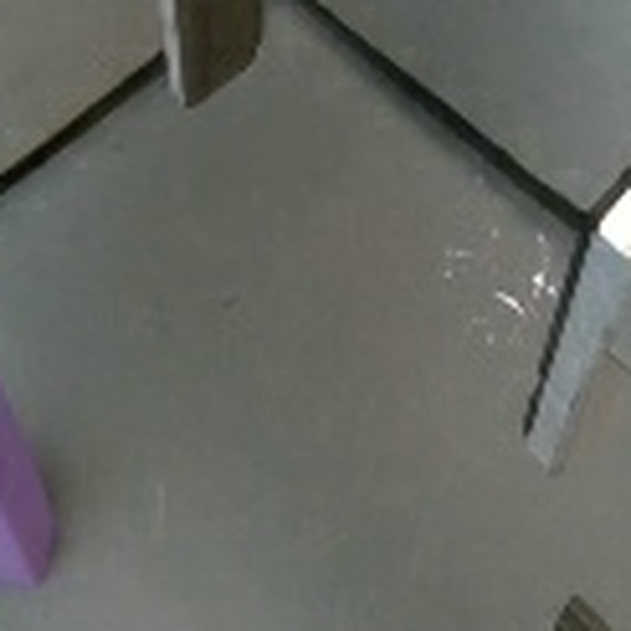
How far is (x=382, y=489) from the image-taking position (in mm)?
264

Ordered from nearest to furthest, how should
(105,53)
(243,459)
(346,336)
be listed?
(243,459)
(346,336)
(105,53)

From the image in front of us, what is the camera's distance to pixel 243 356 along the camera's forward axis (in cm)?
29.1

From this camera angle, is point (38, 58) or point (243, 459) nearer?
point (243, 459)

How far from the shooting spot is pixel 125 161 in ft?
1.126

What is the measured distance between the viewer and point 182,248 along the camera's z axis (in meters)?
0.318

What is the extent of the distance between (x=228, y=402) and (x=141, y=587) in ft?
0.191

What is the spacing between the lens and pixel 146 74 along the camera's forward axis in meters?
0.371

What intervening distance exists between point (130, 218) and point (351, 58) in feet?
0.388

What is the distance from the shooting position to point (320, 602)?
0.245 metres

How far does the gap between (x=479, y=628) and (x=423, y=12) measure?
0.654ft

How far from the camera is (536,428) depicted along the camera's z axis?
0.145m

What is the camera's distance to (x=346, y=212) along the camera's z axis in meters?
0.326

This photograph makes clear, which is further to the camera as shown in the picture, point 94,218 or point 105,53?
point 105,53

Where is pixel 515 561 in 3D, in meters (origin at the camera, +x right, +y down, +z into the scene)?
(0.063, 0.058, 0.250)

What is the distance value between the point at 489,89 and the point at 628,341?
0.225 m

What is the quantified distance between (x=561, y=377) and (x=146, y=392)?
18.2 cm

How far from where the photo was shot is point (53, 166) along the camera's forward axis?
34.2 centimetres

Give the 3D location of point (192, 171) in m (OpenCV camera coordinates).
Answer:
(-0.051, -0.045, 0.339)

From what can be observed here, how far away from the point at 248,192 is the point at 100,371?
0.085m

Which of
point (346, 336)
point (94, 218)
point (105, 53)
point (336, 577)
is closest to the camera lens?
point (336, 577)

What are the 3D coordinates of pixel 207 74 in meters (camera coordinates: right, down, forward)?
(-0.024, -0.040, 0.182)

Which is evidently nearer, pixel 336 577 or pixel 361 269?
pixel 336 577
